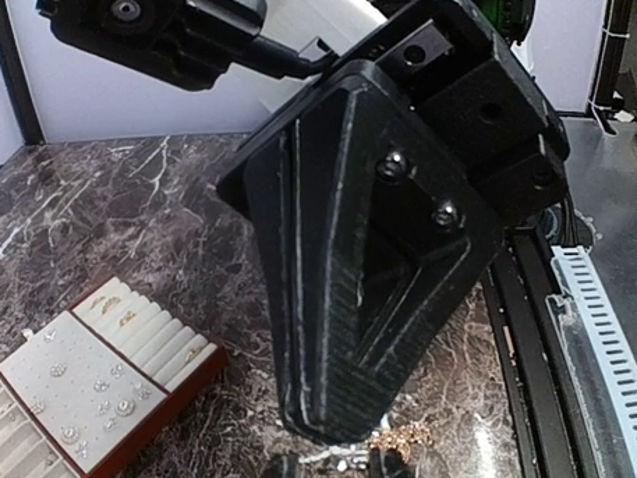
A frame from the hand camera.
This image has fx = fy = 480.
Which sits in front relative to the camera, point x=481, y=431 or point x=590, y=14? point x=481, y=431
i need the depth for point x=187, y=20 10.1 cm
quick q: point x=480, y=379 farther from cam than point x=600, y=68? no
